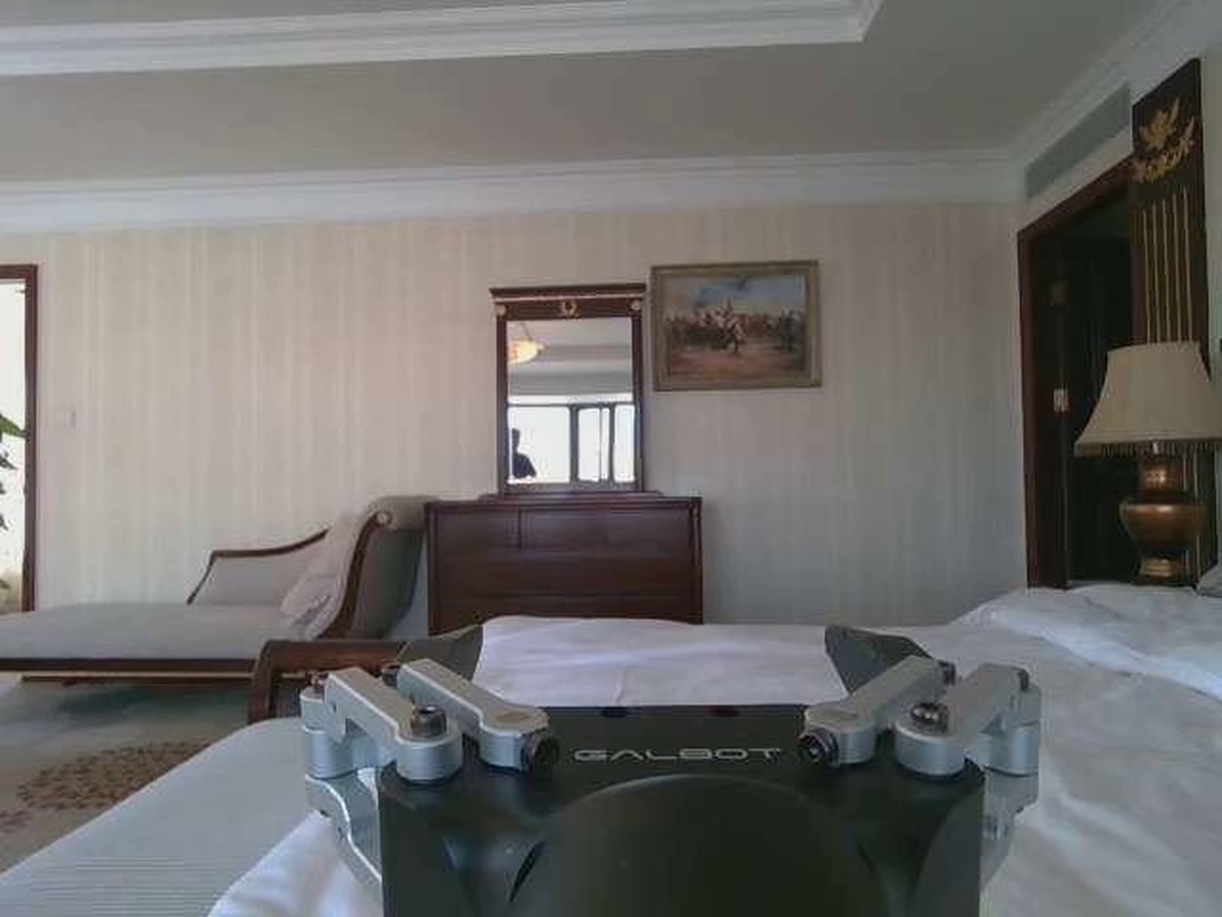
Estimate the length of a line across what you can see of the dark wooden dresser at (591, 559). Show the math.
Physical span ≈ 112.1 cm
Opposite edges: (429, 565), (700, 555)
Apparent span = √((700 - 429)² + (565 - 555)²) = 271 px
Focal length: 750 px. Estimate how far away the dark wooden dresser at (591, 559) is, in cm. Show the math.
Depth = focal length · physical span / apparent span = 750 · 112.1 / 271 = 310.2 cm
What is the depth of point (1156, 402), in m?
2.166
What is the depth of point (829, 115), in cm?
316.6
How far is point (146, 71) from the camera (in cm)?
273.5
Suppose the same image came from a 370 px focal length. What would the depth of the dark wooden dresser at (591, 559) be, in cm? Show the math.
Depth = focal length · physical span / apparent span = 370 · 112.1 / 271 = 153.1 cm
